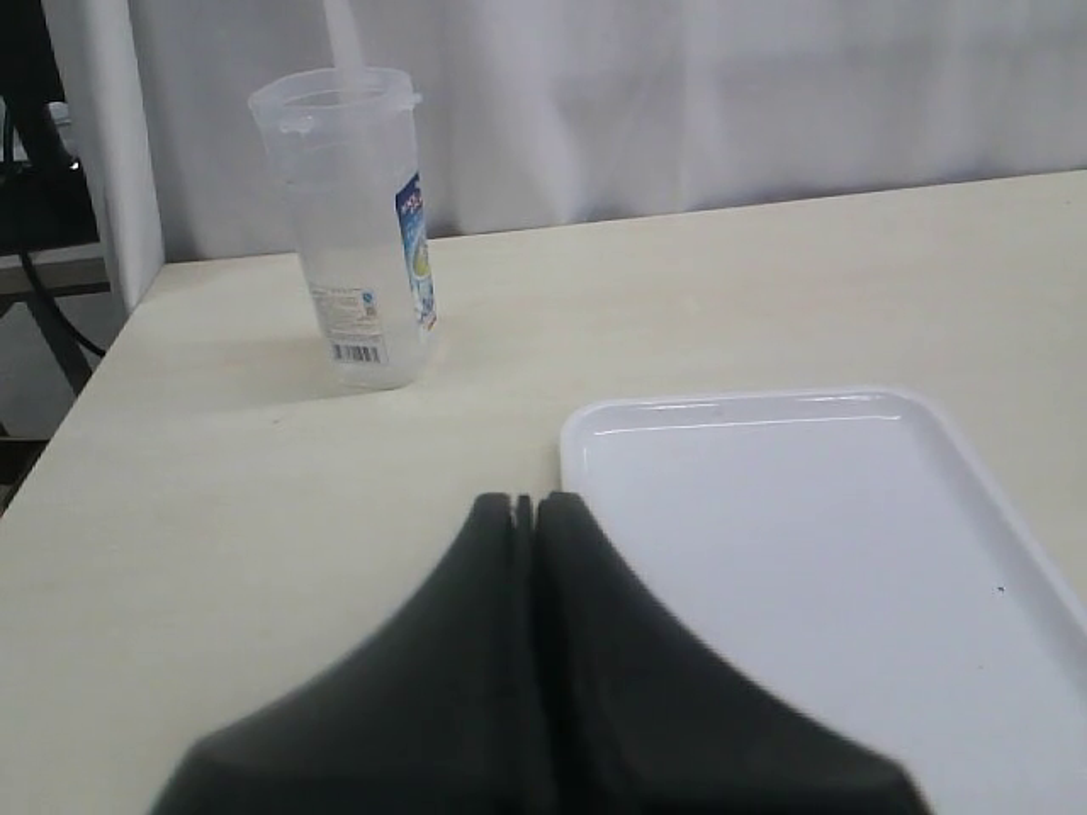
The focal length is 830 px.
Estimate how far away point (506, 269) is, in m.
0.63
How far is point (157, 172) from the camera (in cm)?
63.9
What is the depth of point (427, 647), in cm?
7.7
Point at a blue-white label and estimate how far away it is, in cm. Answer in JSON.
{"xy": [410, 199], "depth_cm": 45.6}
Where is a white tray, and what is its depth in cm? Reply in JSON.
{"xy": [824, 533], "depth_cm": 37.4}
